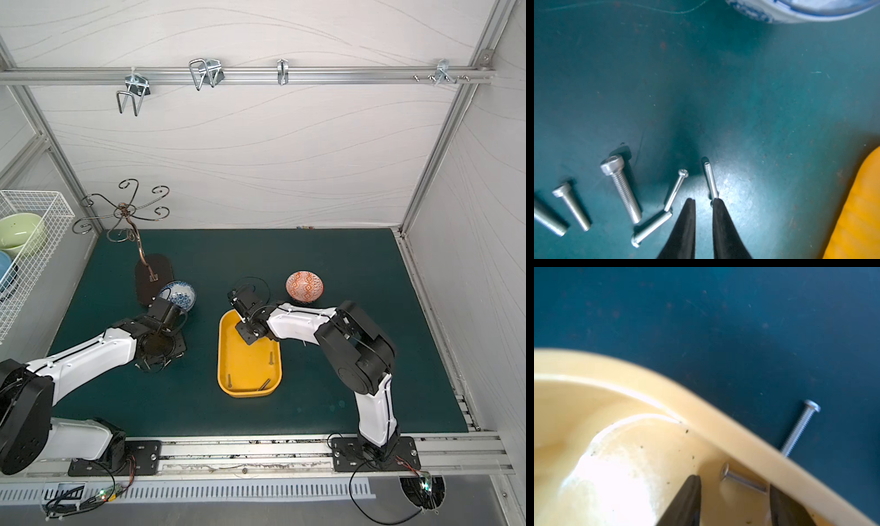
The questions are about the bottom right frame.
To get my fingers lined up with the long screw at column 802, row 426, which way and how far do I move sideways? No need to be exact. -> Right: 4cm
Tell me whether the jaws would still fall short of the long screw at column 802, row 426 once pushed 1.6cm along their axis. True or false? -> True
